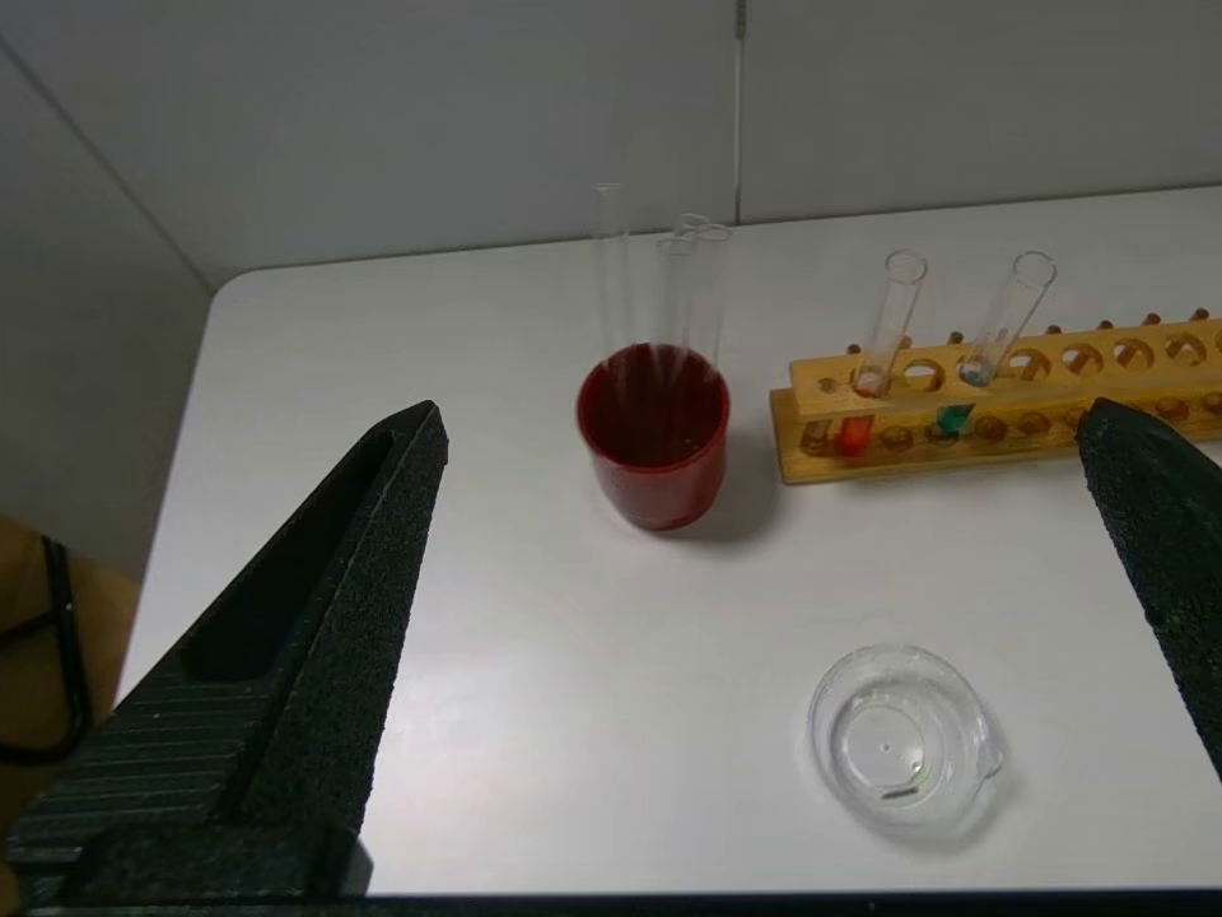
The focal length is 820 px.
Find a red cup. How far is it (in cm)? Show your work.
Position in the image: (652, 422)
Edges: (644, 527), (657, 345)
Apparent span = √((657 − 644)² + (527 − 345)²) = 182 px
Real span ≈ 10.5 cm
Depth = focal length × real span / apparent span = 820 × 10.5 / 182 = 47.3 cm
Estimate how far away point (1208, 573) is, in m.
0.092
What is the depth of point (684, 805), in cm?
43.1
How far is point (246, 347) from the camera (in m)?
0.593
